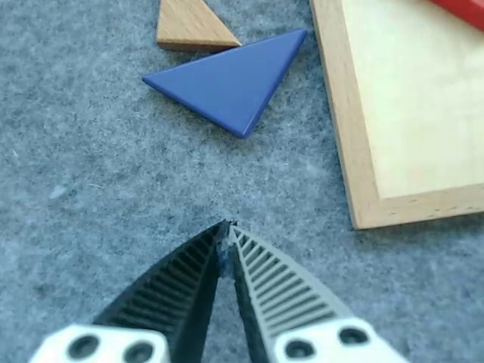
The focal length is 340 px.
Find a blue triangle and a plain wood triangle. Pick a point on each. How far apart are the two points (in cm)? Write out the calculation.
Blue triangle: at (229, 86), depth: about 12.7 cm
Plain wood triangle: at (189, 26), depth: about 13.2 cm
Difference in the image plane: about 2.9 cm
Depth difference = 13.2 - 12.7 = 0.5 cm
Straight-line distance = sqrt(difference in the image plane^2 + depth difference^2) = sqrt(2.9^2 + 0.5^2) = 2.9 cm
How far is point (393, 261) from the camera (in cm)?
12.6
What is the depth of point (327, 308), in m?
0.085
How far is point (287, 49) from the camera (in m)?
0.126
